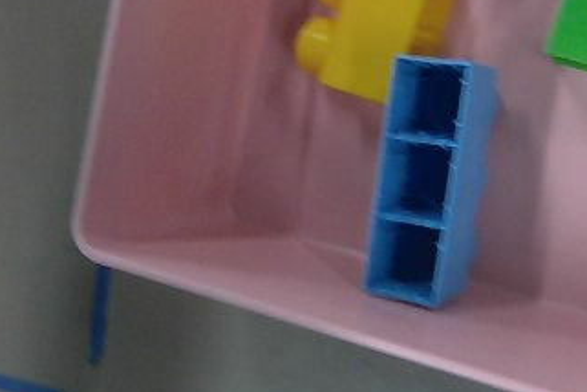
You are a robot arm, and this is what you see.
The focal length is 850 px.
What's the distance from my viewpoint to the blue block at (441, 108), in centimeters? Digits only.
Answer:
35.7
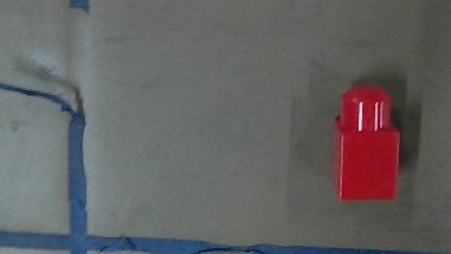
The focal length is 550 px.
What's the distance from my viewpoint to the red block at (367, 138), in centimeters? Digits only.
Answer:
28.5
